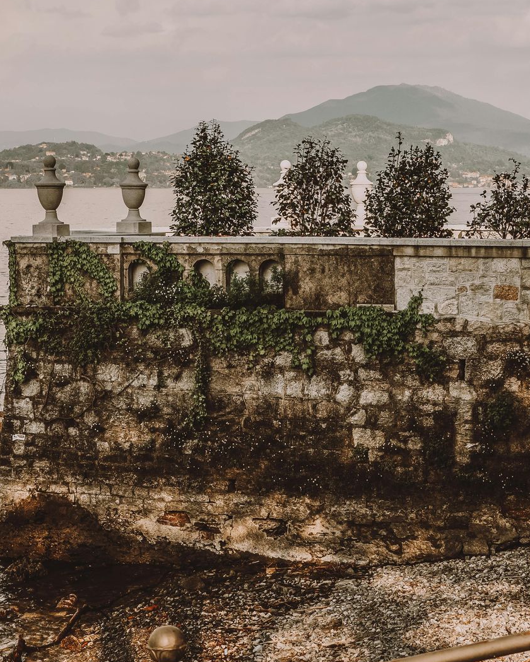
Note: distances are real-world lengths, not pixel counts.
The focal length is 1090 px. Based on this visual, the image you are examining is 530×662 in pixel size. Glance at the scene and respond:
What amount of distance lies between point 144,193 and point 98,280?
145 centimetres

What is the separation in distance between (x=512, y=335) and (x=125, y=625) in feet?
16.2

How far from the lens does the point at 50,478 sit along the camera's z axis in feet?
42.6

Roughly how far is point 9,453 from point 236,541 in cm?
297

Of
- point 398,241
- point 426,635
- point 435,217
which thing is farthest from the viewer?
point 435,217

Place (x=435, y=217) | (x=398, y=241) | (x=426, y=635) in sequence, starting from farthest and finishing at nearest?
(x=435, y=217)
(x=398, y=241)
(x=426, y=635)

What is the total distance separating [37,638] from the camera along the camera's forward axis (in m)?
11.1

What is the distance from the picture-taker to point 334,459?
1194 centimetres

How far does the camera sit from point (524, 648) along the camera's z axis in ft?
9.10

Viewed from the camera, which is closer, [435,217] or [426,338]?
[426,338]

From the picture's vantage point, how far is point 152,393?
40.9ft

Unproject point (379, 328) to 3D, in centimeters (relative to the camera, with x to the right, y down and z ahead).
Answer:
(122, -2, 1158)

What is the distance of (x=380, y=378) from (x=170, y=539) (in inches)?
123

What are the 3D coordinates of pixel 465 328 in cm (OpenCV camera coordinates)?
(211, -3, 1137)

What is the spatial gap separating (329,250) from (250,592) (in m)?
3.73

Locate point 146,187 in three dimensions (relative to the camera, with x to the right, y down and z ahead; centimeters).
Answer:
(-151, -183, 1418)

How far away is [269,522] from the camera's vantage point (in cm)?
1216

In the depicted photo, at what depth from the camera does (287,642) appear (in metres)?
9.87

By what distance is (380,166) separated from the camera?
20.9 m

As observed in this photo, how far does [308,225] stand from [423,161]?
221 cm

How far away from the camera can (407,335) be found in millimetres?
11507

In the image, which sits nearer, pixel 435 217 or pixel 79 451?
pixel 79 451
